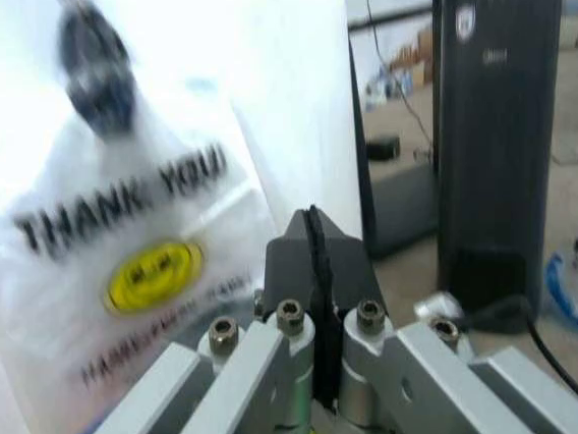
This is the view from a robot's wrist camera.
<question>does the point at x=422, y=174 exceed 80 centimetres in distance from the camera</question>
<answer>Yes.</answer>
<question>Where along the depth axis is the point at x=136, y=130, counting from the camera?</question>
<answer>40.7 centimetres.</answer>
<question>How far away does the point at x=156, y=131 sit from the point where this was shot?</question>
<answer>42.0 centimetres.</answer>
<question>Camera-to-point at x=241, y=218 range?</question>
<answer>47.6 centimetres.</answer>
